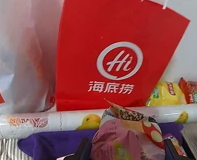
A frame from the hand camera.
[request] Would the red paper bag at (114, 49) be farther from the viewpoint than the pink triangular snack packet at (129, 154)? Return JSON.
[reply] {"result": true}
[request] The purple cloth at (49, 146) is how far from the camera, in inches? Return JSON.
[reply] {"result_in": 9.9}
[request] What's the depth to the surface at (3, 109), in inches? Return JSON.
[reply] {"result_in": 9.6}
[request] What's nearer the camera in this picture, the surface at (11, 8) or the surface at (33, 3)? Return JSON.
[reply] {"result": "surface at (11, 8)"}
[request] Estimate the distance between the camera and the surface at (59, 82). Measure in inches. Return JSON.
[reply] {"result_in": 11.3}
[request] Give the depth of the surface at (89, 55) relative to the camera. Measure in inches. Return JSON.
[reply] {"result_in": 10.2}
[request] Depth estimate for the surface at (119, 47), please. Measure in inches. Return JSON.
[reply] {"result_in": 10.0}
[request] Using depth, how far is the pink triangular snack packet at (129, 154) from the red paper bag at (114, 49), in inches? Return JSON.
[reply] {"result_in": 7.8}
